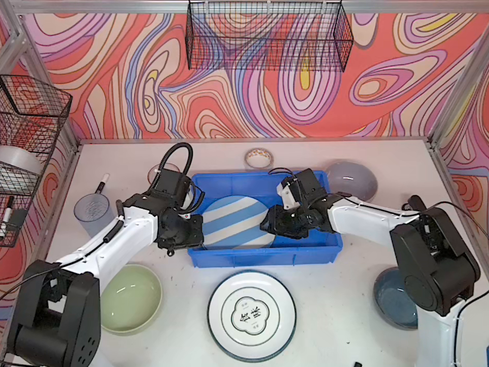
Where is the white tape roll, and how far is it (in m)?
(5, 167), 0.708 m
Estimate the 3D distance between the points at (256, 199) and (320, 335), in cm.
38.3
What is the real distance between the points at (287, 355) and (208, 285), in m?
0.236
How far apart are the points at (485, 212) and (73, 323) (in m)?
1.055
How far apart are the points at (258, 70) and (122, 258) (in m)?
0.743
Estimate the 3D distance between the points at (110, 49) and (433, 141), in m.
1.064
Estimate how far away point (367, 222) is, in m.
0.644
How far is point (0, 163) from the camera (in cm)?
70.2
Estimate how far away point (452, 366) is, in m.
0.620
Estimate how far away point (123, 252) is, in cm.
55.4
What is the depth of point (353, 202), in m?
0.711
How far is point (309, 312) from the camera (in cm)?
87.4
